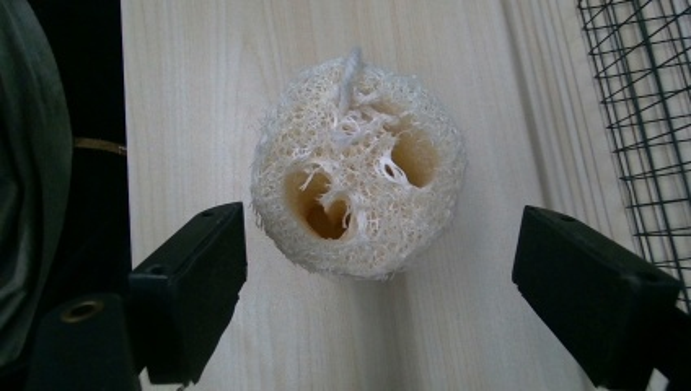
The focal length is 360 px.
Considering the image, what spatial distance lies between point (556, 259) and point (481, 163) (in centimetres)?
10.2

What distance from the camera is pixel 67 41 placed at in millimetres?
306

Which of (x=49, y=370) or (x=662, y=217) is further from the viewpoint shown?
(x=662, y=217)

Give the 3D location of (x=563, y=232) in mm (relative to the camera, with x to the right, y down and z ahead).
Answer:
(50, 8, 80)

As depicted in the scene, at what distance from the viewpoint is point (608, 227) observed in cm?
16.9

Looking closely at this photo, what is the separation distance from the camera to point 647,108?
0.575 feet

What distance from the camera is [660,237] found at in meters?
0.167

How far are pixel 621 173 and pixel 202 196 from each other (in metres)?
0.210

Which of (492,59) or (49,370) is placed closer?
(49,370)

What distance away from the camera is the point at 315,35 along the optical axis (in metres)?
0.192

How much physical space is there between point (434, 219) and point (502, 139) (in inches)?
3.99

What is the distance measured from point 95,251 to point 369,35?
26.1 centimetres

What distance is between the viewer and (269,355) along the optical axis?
170 mm

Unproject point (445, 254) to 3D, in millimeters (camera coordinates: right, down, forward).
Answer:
(49, 29, 172)

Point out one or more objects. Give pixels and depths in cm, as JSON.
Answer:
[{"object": "loofah", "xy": [359, 166], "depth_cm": 9.9}, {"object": "table", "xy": [455, 325], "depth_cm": 16.7}, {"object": "basket", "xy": [644, 105], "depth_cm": 17.6}]

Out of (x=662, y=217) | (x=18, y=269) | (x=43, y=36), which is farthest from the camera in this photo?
(x=43, y=36)

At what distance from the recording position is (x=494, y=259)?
170 millimetres

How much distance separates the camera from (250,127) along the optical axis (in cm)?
18.7
